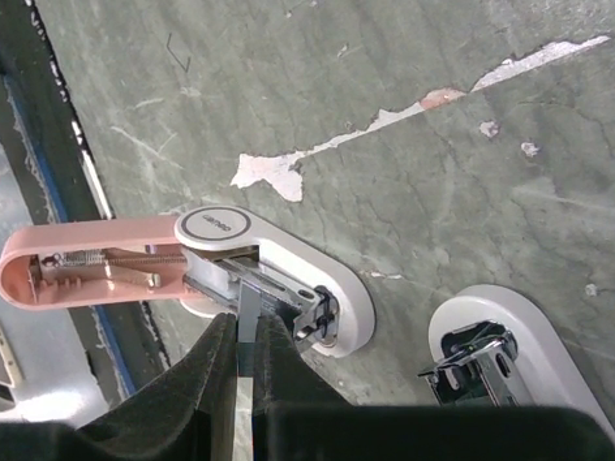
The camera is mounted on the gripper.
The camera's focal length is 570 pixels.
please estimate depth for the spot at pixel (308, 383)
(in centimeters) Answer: 9.3 centimetres
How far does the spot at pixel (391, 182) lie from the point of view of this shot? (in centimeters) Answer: 13.6 centimetres
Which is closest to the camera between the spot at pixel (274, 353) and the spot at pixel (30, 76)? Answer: The spot at pixel (274, 353)
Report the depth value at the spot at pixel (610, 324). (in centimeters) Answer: 10.8 centimetres
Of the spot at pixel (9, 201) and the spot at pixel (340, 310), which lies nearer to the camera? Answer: The spot at pixel (340, 310)
